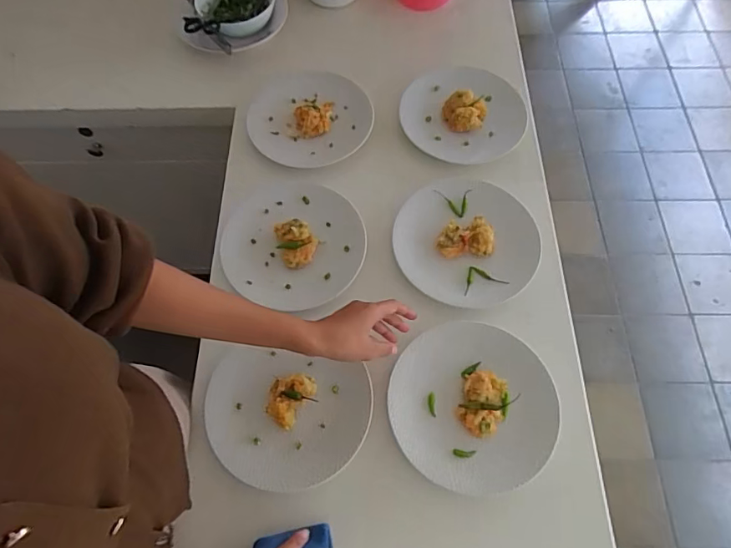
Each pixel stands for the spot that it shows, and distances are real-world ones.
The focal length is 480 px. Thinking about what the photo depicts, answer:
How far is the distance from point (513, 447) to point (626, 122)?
1.793 metres

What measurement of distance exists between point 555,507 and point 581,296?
1.114m

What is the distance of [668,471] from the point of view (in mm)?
1324

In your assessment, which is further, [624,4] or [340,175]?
[624,4]

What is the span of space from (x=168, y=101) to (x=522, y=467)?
0.807 m

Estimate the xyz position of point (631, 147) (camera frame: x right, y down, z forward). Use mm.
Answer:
(1014, -484, 1845)

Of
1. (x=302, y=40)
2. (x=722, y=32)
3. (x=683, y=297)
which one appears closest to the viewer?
(x=302, y=40)

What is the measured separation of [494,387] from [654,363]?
1.104 m

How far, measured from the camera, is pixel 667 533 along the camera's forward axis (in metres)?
1.266

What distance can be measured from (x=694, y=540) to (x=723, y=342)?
0.586 meters

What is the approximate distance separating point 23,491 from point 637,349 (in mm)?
1575

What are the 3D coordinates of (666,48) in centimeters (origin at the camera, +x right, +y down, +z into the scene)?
(133.4, -100.0, 214.6)

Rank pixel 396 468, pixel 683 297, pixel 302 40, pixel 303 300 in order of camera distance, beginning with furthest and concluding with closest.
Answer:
pixel 683 297 → pixel 302 40 → pixel 303 300 → pixel 396 468

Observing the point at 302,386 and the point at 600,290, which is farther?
the point at 600,290

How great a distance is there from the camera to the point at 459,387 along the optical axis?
2.009 ft

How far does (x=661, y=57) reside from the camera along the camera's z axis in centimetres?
208.2

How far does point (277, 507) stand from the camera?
1.783ft

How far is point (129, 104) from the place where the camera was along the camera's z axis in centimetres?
85.2

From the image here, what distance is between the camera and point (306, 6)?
3.025 feet

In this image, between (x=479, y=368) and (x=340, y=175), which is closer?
(x=479, y=368)

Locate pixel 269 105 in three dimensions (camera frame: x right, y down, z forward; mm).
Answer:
(-167, -291, 823)

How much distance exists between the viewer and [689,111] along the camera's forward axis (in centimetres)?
196.9

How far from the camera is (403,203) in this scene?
0.717 metres
